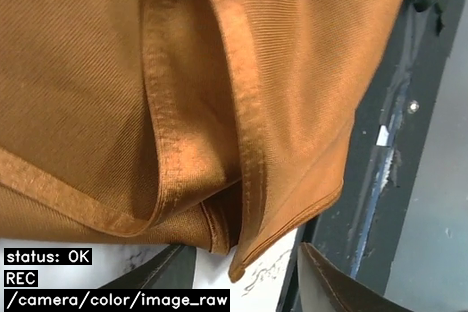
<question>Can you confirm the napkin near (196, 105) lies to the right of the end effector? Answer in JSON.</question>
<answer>{"answer": false}</answer>
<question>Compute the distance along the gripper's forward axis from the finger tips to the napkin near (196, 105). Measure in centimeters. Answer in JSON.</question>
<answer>{"answer_cm": 1.8}</answer>
